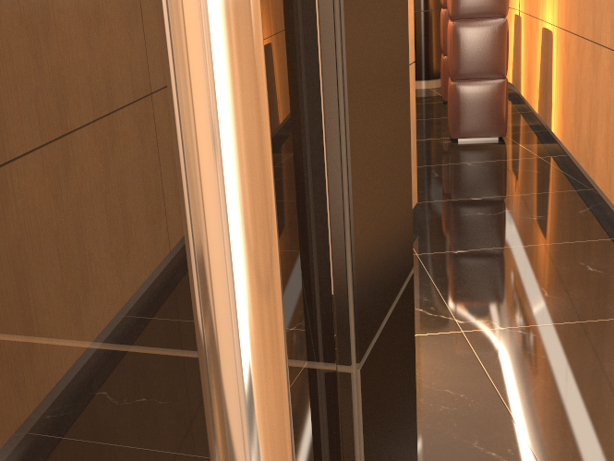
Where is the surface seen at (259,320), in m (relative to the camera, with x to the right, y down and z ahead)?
(-0.01, 0.02, 0.21)

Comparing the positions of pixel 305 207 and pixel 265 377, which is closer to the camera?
pixel 265 377

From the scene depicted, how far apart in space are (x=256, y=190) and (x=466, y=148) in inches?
266

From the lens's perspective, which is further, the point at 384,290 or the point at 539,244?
the point at 539,244

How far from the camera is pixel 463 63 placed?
268 inches

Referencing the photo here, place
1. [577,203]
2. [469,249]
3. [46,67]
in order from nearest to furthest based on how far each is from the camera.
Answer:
[46,67]
[469,249]
[577,203]

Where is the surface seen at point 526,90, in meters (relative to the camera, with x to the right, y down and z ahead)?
(2.20, -1.40, 8.25)

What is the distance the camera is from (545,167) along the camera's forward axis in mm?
5996

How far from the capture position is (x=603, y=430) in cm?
262

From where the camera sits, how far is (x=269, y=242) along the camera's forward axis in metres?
0.21

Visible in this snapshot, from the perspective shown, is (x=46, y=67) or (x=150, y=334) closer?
(x=46, y=67)

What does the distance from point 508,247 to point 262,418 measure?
429 centimetres

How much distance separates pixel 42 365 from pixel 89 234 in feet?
0.18

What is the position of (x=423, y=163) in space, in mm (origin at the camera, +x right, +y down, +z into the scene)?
(902, -522, 6380)

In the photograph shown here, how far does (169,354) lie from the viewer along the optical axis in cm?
37

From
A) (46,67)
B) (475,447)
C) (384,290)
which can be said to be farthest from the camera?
(475,447)

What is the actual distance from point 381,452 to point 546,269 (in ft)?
9.70

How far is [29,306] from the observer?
9.5 inches

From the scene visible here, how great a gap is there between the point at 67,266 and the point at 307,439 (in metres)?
0.58

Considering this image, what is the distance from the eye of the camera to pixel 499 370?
305 cm

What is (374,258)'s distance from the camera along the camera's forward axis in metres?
1.17

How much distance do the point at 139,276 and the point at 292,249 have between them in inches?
16.0

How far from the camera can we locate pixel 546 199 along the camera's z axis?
17.1 feet
